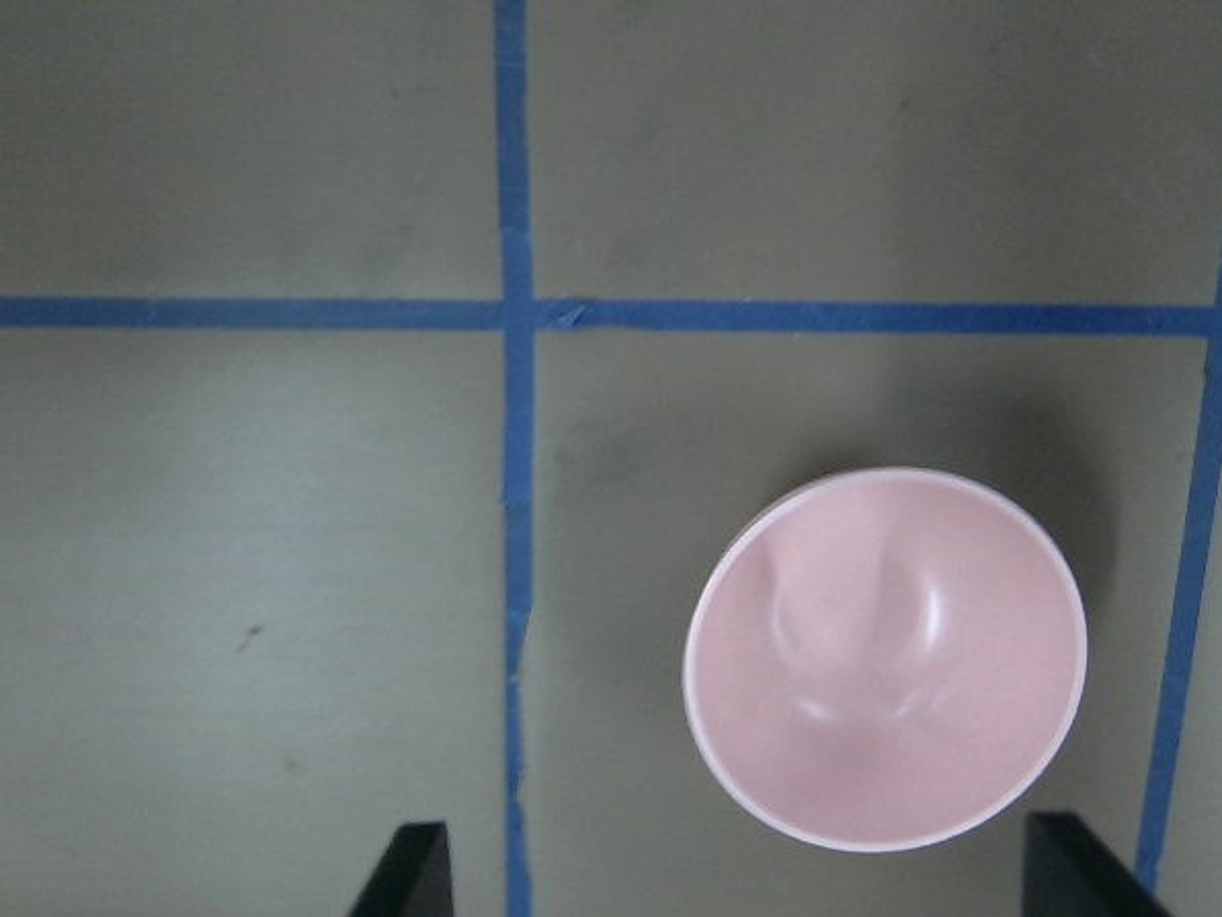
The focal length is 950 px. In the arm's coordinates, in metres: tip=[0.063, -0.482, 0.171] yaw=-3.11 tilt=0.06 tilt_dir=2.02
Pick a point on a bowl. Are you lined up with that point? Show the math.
Bowl: pixel (886, 651)
Where the gripper would land: (694, 627)
Gap right in the image ≈ 0.068 m
Gap up in the image ≈ -0.023 m
Image right, in the arm's axes = (cos(yaw), sin(yaw)) = (cos(-3.11), sin(-3.11)) = (-1.000, -0.032)
Image up, in the arm's axes = (-sin(yaw), cos(yaw)) = (0.032, -1.000)
Move = gap right * image right + gap up * image up = 0.068 * (-1.000, -0.032) + (-0.023) * (0.032, -1.000) = (-0.069, 0.021) m
Target = tip + move = (0.063, -0.482) + (-0.069, 0.021) = (-0.006, -0.461) m
Length of the move = sqrt((-0.069)^2 + 0.021^2) = 0.072 m
Lined up (within 0.02 m)? 0.072 >= 0.02, so no
